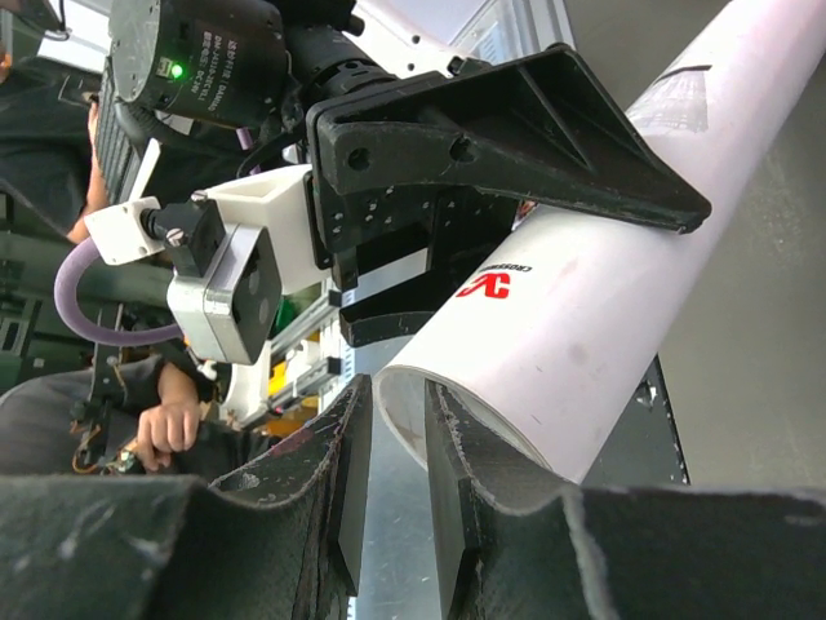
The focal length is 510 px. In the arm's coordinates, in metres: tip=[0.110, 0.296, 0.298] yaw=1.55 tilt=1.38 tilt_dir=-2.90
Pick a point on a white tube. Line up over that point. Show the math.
White tube: at (551, 358)
Spot straight below the gripper: (409, 384)
Offset right in the image ≈ 0.039 m
Offset up in the image ≈ 0.002 m
Image right, in the arm's axes = (cos(yaw), sin(yaw)) = (cos(1.55), sin(1.55)) = (0.021, 1.000)
Image up, in the arm's axes = (-sin(yaw), cos(yaw)) = (-1.000, 0.021)
Move = offset right · image right + offset up · image up = 0.039 · (0.021, 1.000) + 0.002 · (-1.000, 0.021) = (-0.001, 0.039) m
Goal = tip + move = (0.110, 0.296) + (-0.001, 0.039) = (0.109, 0.335) m
Distance to move = √((-0.001)² + 0.039²) = 0.039 m
Lined up already (within 0.02 m)? 0.039 ≥ 0.02, so no
